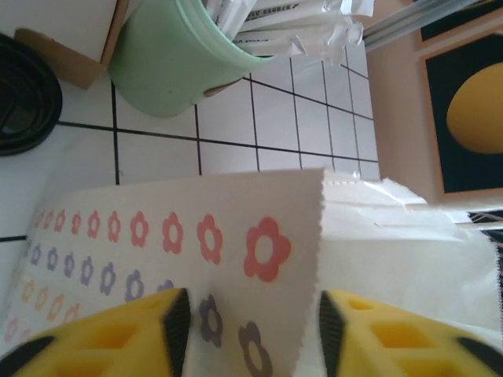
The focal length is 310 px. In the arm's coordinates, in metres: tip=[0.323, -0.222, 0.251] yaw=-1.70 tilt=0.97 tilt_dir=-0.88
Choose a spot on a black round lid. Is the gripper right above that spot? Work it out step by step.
Black round lid: pixel (30, 89)
Going straight down, the gripper lands at: (254, 303)
Offset right in the image ≈ -0.037 m
Offset up in the image ≈ 0.141 m
Image right, in the arm's axes = (cos(yaw), sin(yaw)) = (cos(-1.70), sin(-1.70)) = (-0.129, -0.992)
Image up, in the arm's axes = (-sin(yaw), cos(yaw)) = (0.992, -0.129)
Move = offset right × image right + offset up × image up = -0.037 × (-0.129, -0.992) + 0.141 × (0.992, -0.129) = (0.145, 0.019) m
New position = tip + move = (0.323, -0.222) + (0.145, 0.019) = (0.468, -0.203) m
Distance to move = √(0.145² + 0.019²) = 0.146 m
Lined up (within 0.02 m)? 0.146 ≥ 0.02, so no
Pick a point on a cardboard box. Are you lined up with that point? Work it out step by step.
Cardboard box: pixel (74, 67)
Going straight down, the gripper lands at: (254, 303)
Offset right in the image ≈ -0.011 m
Offset up in the image ≈ 0.167 m
Image right, in the arm's axes = (cos(yaw), sin(yaw)) = (cos(-1.70), sin(-1.70)) = (-0.129, -0.992)
Image up, in the arm's axes = (-sin(yaw), cos(yaw)) = (0.992, -0.129)
Move = offset right × image right + offset up × image up = -0.011 × (-0.129, -0.992) + 0.167 × (0.992, -0.129) = (0.167, -0.011) m
New position = tip + move = (0.323, -0.222) + (0.167, -0.011) = (0.490, -0.233) m
Distance to move = √(0.167² + (-0.011)²) = 0.167 m
Lined up (within 0.02 m)? 0.167 ≥ 0.02, so no
